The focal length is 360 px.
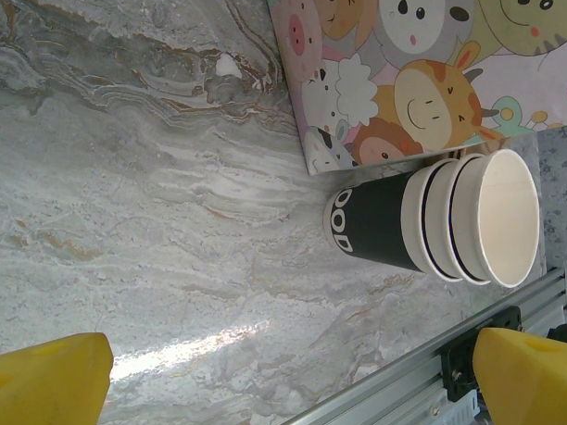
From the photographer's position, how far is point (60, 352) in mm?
78

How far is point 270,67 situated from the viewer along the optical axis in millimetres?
301

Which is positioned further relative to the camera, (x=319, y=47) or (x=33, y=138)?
(x=319, y=47)

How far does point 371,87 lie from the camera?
22.2 cm

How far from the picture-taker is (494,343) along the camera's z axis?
84mm

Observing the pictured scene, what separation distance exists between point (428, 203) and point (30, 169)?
239 millimetres

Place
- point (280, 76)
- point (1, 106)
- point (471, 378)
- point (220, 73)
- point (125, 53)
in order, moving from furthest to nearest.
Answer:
point (471, 378) > point (280, 76) > point (220, 73) > point (125, 53) > point (1, 106)

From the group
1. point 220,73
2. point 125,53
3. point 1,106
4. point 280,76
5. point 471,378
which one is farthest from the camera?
point 471,378

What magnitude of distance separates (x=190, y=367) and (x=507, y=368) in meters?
0.22

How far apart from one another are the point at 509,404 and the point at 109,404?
0.23 metres

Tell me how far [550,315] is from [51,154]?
76.9 centimetres

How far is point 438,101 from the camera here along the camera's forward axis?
196 mm

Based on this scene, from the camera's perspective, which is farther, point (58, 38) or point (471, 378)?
point (471, 378)

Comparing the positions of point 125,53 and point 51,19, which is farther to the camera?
point 125,53

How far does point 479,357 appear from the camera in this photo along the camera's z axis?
0.09 meters

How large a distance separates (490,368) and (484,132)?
13.9cm

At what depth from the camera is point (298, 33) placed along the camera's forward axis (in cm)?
26.0

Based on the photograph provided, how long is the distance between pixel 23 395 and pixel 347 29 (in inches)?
9.08

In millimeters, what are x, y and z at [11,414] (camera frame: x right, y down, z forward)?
(-47, 35, 63)

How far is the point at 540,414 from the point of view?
70 millimetres

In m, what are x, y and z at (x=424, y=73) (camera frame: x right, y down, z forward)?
(0.076, -0.075, 0.195)

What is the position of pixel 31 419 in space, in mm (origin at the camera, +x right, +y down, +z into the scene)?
(-47, 39, 67)

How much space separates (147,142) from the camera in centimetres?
24.3
